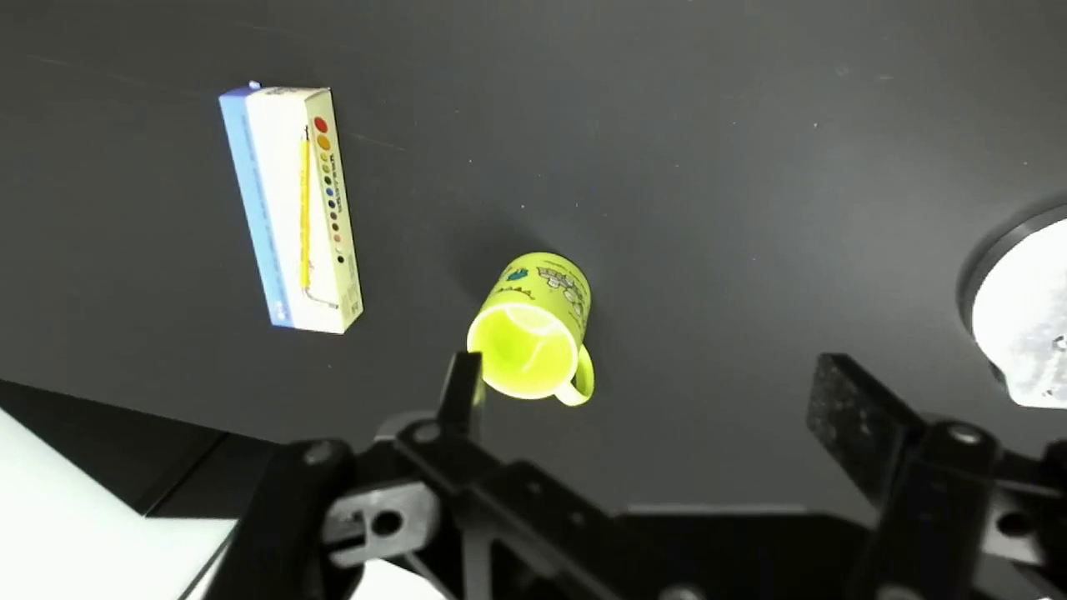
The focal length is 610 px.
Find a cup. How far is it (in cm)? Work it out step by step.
Location: (528, 327)
Endpoints: (530, 253), (530, 398)
Span in the image = 398 − 253 = 145 px
Real span ≈ 12.3 cm
Distance = focal length × real span ÷ span in the image = 610 × 12.3 ÷ 145 = 51.7 cm
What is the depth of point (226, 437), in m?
1.256
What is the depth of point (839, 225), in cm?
47.2
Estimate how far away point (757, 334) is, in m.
0.530
